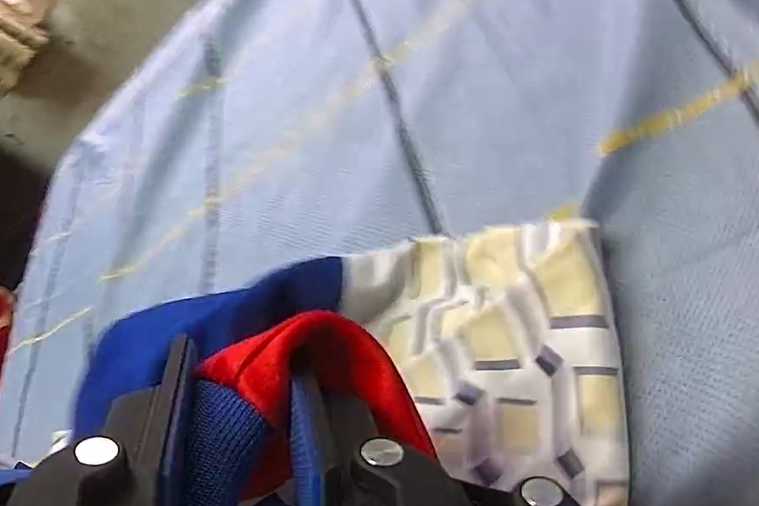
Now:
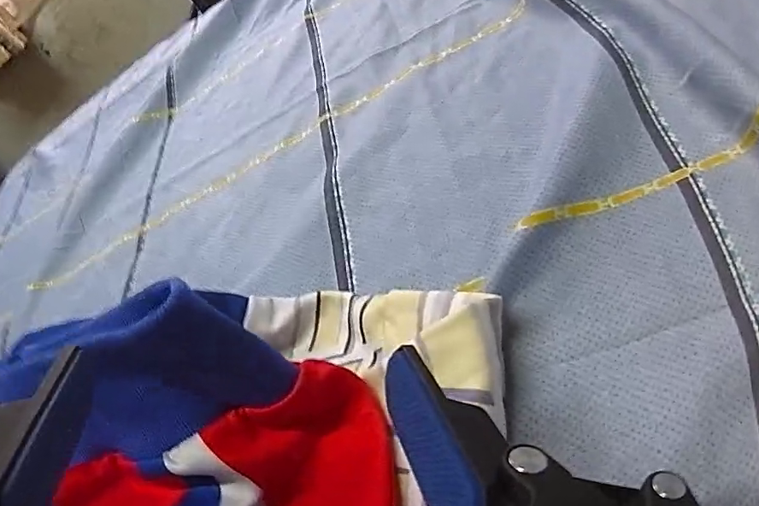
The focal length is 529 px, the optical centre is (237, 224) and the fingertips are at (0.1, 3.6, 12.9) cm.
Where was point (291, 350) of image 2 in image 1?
[397, 302]
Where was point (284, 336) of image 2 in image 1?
[387, 289]
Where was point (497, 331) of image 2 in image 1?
[599, 255]
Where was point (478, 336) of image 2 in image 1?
[584, 262]
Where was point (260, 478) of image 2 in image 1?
[395, 434]
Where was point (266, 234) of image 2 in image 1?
[345, 189]
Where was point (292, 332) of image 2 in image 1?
[395, 284]
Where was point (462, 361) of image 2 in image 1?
[572, 288]
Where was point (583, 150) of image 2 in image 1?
[645, 68]
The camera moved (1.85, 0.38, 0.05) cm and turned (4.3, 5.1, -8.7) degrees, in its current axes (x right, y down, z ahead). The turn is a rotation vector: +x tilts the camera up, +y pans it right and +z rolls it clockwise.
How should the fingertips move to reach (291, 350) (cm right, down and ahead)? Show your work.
In image 1: (397, 302)
Lens distortion: too large to triangulate
Depth by eye ≈ 21.4 cm
Right of the camera ≈ 2.3 cm
Down from the camera ≈ 5.2 cm
From the fingertips = (right, down, depth) − fingertips = (2.3, 5.2, 21.4) − (0.1, 3.6, 12.9) = (2.2, 1.6, 8.5) cm
Between the fingers? no
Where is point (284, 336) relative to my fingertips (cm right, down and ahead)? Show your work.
In image 1: (387, 289)
Lens distortion: too large to triangulate
Depth by eye ≈ 21.4 cm
Right of the camera = (x − centre x) × depth / focal length = (284 − 237) × 21.4 / 529 = 1.9 cm
Down from the camera = (y − centre y) × depth / focal length = (336 − 224) × 21.4 / 529 = 4.5 cm
From the fingertips = (right, down, depth) − fingertips = (1.9, 4.5, 21.4) − (0.1, 3.6, 12.9) = (1.8, 0.9, 8.5) cm
Between the fingers? no
